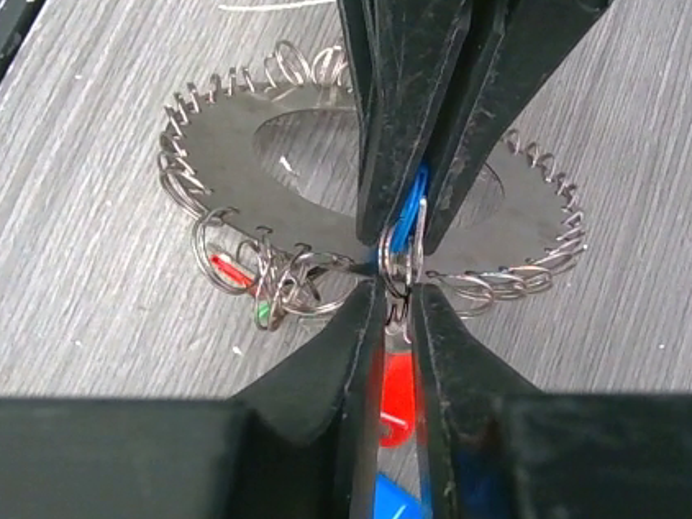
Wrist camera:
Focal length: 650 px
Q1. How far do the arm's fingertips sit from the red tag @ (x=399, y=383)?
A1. about 129 mm

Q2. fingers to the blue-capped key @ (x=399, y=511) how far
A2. about 153 mm

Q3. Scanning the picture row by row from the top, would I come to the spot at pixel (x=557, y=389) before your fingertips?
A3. no

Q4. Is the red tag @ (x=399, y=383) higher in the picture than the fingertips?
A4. no

